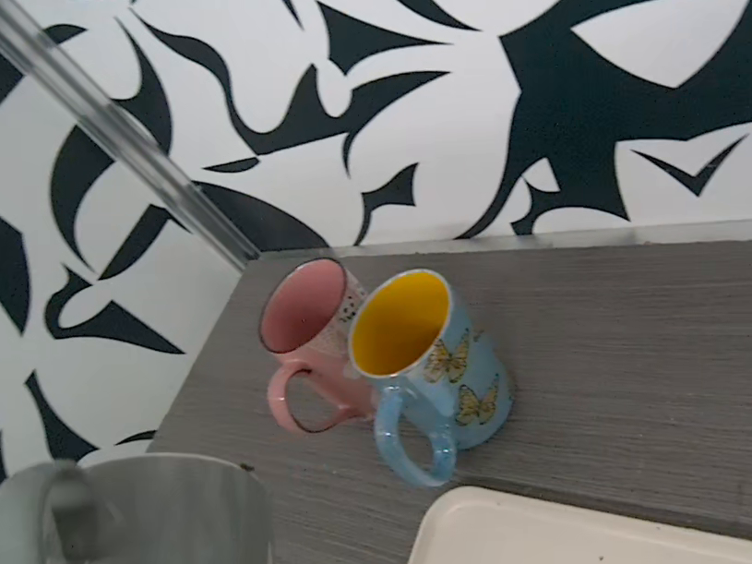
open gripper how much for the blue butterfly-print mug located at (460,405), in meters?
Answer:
0.089 m
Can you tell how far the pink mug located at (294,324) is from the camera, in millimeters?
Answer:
517 mm
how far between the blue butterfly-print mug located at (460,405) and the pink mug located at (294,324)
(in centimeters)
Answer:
16.6 cm
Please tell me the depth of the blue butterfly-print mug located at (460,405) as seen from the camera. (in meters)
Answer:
0.443 m
